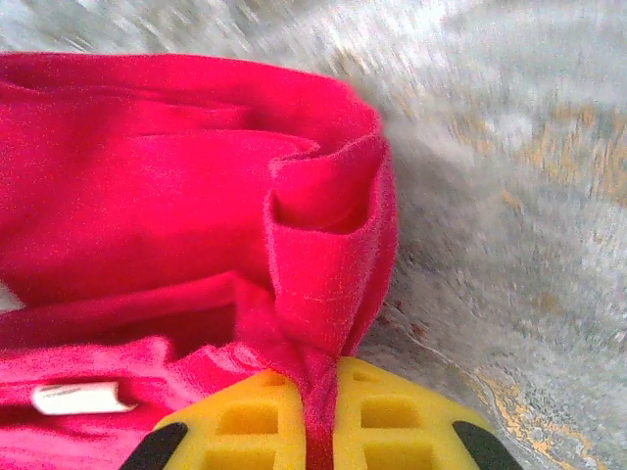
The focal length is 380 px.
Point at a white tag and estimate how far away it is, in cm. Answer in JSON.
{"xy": [79, 399], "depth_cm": 11.3}
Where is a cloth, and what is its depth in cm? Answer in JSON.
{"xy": [199, 230], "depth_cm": 13.7}
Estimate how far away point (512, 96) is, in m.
0.139
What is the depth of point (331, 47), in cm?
17.3
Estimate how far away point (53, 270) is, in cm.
13.5
